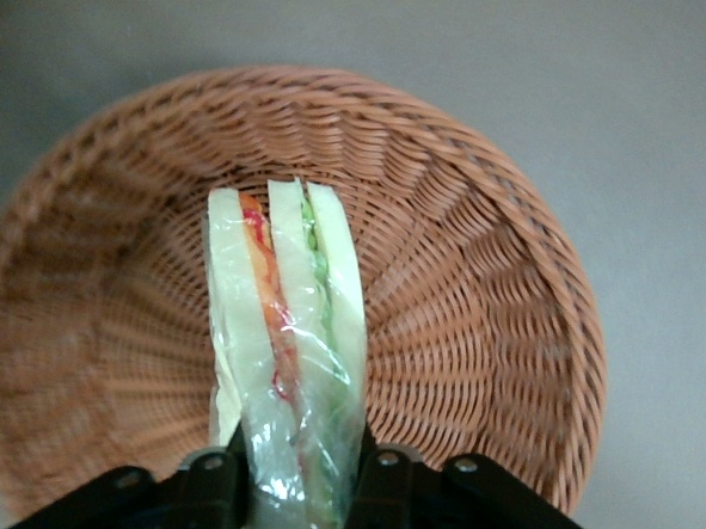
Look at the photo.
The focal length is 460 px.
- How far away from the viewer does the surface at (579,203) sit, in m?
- 0.247 meters
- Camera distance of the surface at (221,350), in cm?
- 13.7 centimeters
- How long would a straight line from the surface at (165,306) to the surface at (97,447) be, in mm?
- 85 millimeters
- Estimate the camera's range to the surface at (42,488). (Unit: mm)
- 234 millimeters
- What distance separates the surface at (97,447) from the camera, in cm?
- 25.2 centimeters
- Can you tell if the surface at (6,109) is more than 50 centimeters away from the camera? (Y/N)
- N
